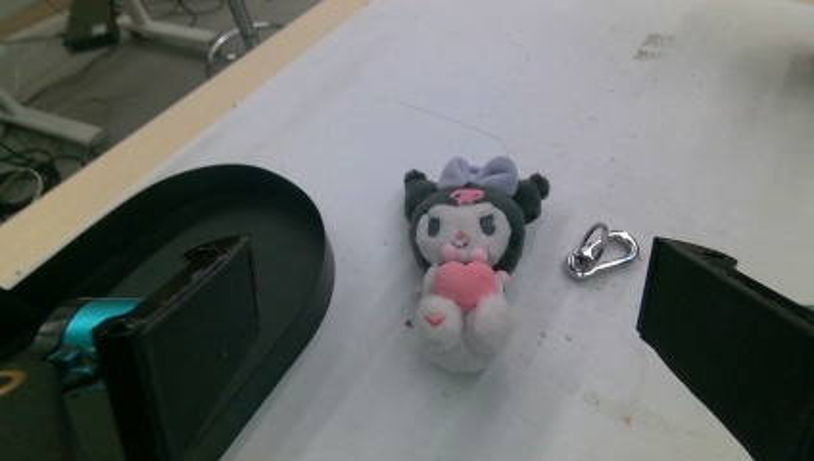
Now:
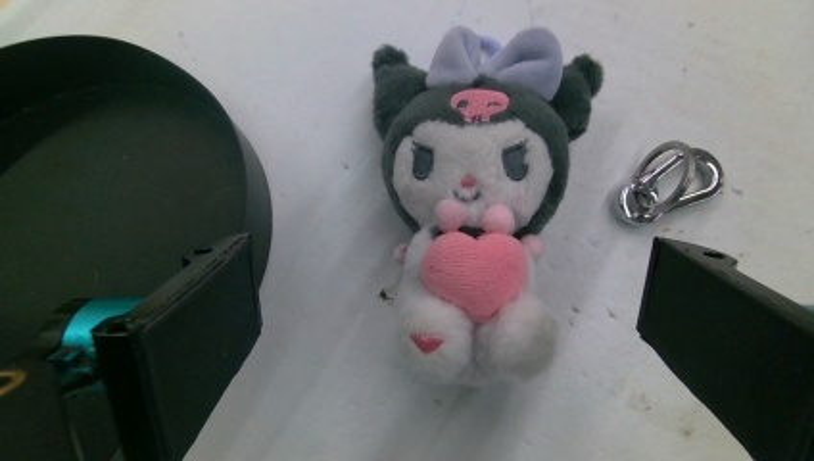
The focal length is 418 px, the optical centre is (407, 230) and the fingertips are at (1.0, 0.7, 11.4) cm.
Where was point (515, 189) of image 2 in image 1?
[488, 240]
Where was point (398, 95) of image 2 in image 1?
[419, 195]
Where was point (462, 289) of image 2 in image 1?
[455, 289]
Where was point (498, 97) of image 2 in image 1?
[478, 192]
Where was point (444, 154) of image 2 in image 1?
[446, 221]
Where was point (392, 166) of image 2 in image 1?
[415, 231]
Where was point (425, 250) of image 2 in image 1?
[434, 273]
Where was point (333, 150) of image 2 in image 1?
[376, 233]
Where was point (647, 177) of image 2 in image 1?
[586, 248]
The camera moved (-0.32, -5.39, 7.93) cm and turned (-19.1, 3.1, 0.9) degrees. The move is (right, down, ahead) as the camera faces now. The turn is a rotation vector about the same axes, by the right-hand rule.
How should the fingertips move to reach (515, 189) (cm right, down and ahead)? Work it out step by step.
Same point in image 1: (488, 240)
Lens distortion: small
Corrected for the turn = (488, 240) rotated by (19.1, -3.1, -0.9) degrees = (467, 96)
Shift in y = 96 − 189 = -93 px
Pixels from centre = 96 − 230 = -134 px
Depth = (focal length × move down − pixels from centre × move ahead) / shift = (418 × (-5.39) − (-134) × 7.93) / (-93) = (-2253.02 − (-1062.62)) / (-93) = -1190.4 / (-93) = 12.8 cm
Right of the camera = (x − centre x) × depth / focal length = (515 − 407) × 12.8 / 418 = 3.3 cm
Down from the camera = (y − centre y) × depth / focal length = (189 − 230) × 12.8 / 418 = -1.3 cm
From the fingertips = (right, down, depth) − fingertips = (3.3, -1.3, 12.8) − (1.0, 0.7, 11.4) = (2.3, -2.0, 1.4) cm
Between the fingers? no
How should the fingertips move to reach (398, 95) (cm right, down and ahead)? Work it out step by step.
Same point in image 1: (419, 195)
Lens distortion: small
Corrected for the turn = (419, 195) rotated by (19.1, -3.1, -0.9) degrees = (394, 45)
Shift in y = 45 − 95 = -50 px
Pixels from centre = 45 − 230 = -185 px
Depth = (focal length × move down − pixels from centre × move ahead) / shift = (418 × (-5.39) − (-185) × 7.93) / (-50) = (-2253.02 − (-1467.05)) / (-50) = -785.97 / (-50) = 15.7 cm
Right of the camera = (x − centre x) × depth / focal length = (398 − 407) × 15.7 / 418 = -0.3 cm
Down from the camera = (y − centre y) × depth / focal length = (95 − 230) × 15.7 / 418 = -5.1 cm
From the fingertips = (right, down, depth) − fingertips = (-0.3, -5.1, 15.7) − (1.0, 0.7, 11.4) = (-1.3, -5.8, 4.3) cm
Between the fingers? no
